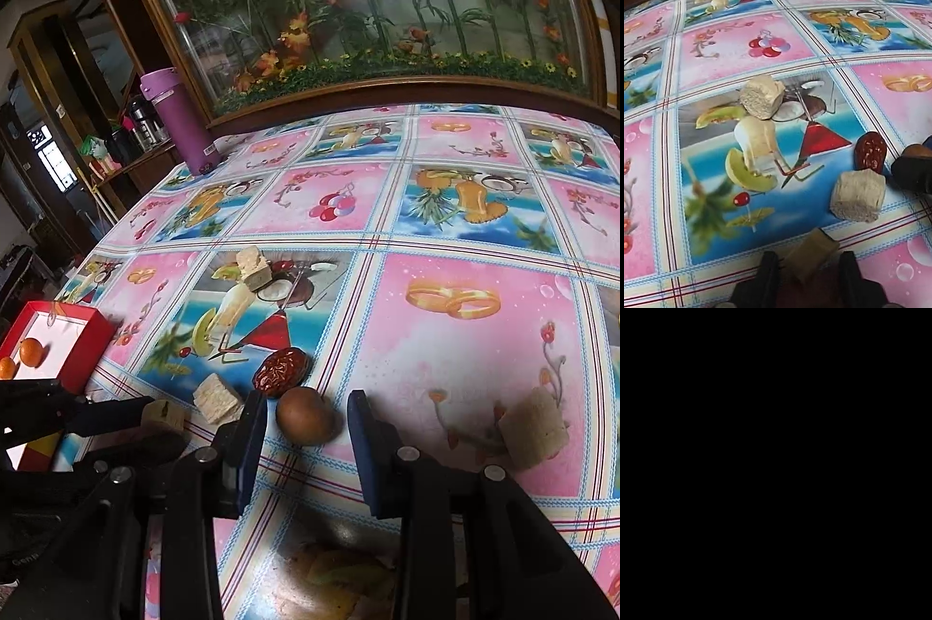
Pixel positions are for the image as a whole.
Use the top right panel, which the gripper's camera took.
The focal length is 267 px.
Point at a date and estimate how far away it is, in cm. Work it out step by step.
Pixel: (871, 151)
Opposite edges: (853, 148), (886, 154)
Apparent size = √((886 - 853)² + (154 - 148)²) = 34 px
Physical size ≈ 1.9 cm
Distance from the camera = focal length × physical size / apparent size = 267 × 1.9 / 34 = 14.9 cm
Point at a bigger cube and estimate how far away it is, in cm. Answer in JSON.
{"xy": [858, 196], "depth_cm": 12.2}
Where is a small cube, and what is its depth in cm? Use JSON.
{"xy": [811, 254], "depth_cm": 11.0}
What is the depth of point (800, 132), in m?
0.169
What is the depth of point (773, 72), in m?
0.202
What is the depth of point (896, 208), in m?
0.143
